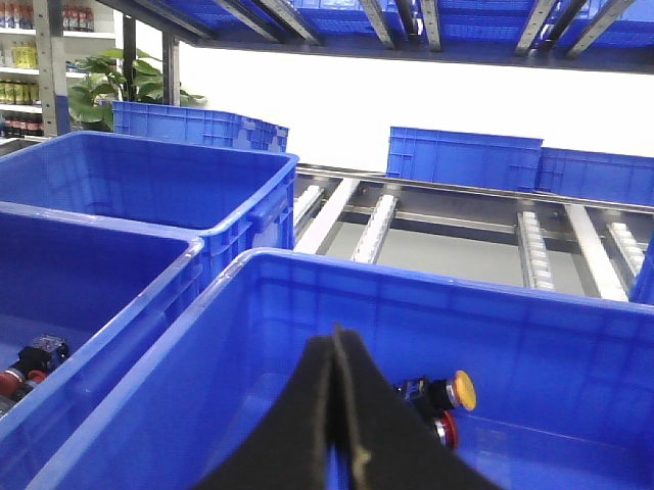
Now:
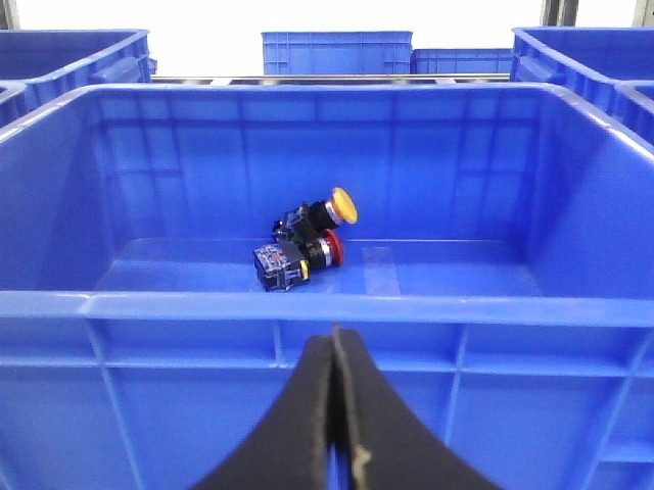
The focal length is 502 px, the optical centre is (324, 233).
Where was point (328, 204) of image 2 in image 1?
[449, 386]
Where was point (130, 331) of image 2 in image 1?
out of view
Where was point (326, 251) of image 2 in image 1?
[441, 434]
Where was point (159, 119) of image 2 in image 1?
[307, 284]
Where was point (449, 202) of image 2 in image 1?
[573, 402]
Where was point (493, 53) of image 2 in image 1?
[627, 159]
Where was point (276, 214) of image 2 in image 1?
[396, 379]
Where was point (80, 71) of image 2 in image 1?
[243, 216]
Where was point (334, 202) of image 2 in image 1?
[455, 387]
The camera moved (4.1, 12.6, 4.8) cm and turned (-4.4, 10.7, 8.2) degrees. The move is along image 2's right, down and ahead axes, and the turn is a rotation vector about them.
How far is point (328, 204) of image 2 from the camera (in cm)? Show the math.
Same point in image 1: (449, 386)
Lens distortion: small
With the camera's turn undone = (449, 386) rotated by (4.4, -10.7, -8.2) degrees = (368, 329)
Shift in y = 329 − 204 = 125 px
Pixels from centre = 329 − 233 = 96 px
Depth = (focal length × move down − pixels from centre × move ahead) ÷ shift = (502 × 12.6 − 96 × 4.8) ÷ 125 = (6325.2 − 460.8) ÷ 125 = 5864.4 ÷ 125 = 46.9 cm
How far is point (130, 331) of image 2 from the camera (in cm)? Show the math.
Same point in image 1: out of view, so can't triangulate
Depth by eye ≈ 19.1 cm
